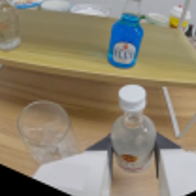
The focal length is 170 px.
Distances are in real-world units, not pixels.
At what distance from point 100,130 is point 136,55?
0.593ft

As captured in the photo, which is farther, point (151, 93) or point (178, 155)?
point (151, 93)

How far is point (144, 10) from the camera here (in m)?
1.743

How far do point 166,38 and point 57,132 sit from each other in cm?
26.3

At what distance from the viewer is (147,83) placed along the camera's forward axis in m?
0.204

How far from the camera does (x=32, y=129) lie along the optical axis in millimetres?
215

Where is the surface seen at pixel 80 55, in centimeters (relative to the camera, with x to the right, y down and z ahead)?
(-2.6, -5.7, 22.1)

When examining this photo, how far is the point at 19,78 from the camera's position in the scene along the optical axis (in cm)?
40.1

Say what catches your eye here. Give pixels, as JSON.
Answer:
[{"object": "empty glass", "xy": [44, 127]}, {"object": "clear white-capped bottle", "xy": [132, 130]}]

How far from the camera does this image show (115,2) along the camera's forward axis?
1.717 meters

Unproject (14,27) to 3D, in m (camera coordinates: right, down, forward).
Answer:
(-0.123, -0.088, 0.195)

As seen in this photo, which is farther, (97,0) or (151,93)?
(97,0)

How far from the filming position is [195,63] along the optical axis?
0.763 ft

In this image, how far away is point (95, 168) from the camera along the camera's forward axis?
91 millimetres

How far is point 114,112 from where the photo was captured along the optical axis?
361mm

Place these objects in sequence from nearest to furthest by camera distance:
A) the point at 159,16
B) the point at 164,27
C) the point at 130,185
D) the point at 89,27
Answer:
the point at 130,185, the point at 89,27, the point at 164,27, the point at 159,16

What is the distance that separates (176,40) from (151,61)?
11.1cm

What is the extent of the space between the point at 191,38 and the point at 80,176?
0.698 m
